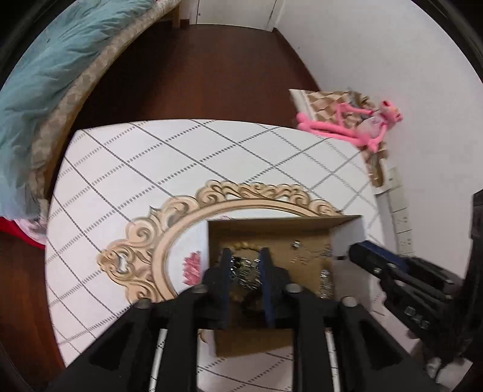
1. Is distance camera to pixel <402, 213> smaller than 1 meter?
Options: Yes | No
Yes
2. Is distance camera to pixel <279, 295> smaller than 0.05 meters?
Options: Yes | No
No
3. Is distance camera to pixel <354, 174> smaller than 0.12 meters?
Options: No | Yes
No
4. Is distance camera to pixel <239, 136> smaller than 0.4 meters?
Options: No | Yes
Yes
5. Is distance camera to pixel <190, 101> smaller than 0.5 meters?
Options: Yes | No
No
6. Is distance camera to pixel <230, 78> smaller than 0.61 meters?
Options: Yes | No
No
